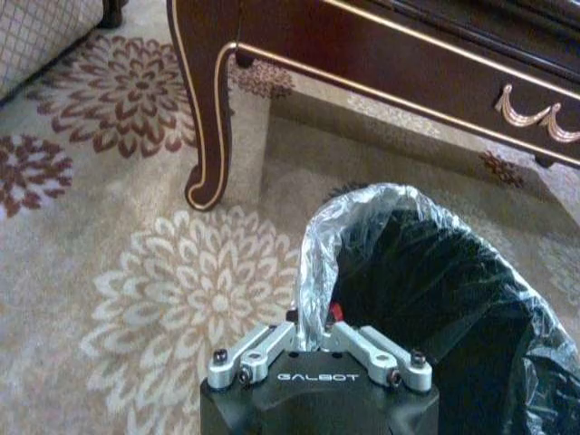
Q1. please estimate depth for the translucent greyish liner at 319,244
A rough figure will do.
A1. About 19 cm

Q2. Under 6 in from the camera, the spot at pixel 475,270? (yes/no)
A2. No

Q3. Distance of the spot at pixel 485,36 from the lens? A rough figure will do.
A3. About 50 cm

